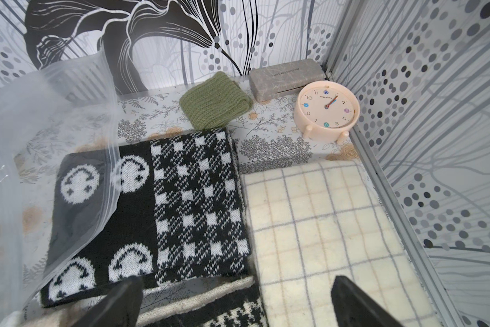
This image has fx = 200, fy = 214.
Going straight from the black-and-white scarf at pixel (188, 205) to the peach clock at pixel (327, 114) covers 31.5 centimetres.
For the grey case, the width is 7.0 centimetres.
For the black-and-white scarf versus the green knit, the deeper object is the green knit.
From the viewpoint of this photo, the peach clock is 40.0 centimetres away.
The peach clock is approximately 12.5 centimetres in width.
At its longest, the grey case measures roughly 16.8 centimetres.
